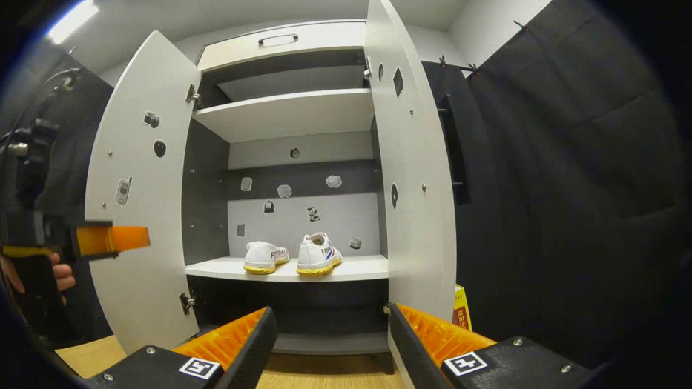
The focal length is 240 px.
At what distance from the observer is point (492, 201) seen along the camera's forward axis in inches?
35.04

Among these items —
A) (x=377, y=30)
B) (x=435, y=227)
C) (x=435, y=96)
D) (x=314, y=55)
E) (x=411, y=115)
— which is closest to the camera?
(x=435, y=227)

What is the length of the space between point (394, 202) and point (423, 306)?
202 mm

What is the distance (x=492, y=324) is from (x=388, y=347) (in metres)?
0.746

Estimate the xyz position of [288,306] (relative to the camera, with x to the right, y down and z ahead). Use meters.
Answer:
(-0.178, 0.403, 0.660)

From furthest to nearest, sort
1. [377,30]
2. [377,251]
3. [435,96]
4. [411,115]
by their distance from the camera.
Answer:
[435,96] → [377,251] → [377,30] → [411,115]

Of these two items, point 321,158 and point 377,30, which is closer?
point 377,30

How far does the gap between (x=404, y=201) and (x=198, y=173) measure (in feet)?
1.822

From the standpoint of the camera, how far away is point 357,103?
0.595m

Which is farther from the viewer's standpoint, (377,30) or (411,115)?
(377,30)

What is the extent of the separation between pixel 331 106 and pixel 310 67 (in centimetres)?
19.3

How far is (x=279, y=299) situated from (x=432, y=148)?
0.686 m

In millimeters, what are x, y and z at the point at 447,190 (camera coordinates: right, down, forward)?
(92, -5, 201)

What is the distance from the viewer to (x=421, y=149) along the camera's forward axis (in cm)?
23.9

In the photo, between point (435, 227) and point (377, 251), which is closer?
point (435, 227)

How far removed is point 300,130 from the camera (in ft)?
2.461

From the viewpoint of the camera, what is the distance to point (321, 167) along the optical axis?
0.780 m

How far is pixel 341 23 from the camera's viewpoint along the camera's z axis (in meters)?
0.574

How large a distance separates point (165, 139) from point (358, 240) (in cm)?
63.9

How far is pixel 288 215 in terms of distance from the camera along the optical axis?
757mm

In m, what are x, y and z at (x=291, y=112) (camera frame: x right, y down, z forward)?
(-0.148, -0.262, 0.616)

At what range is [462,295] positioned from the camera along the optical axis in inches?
17.86

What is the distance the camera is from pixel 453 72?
1044 mm
